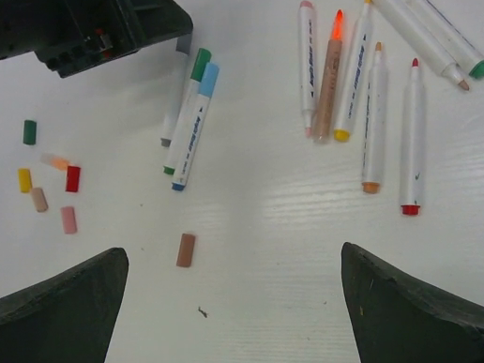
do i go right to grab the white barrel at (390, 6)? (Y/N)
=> Y
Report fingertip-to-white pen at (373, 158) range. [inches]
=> approx. 6.5 inches
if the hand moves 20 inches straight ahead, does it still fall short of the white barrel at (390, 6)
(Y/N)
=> N
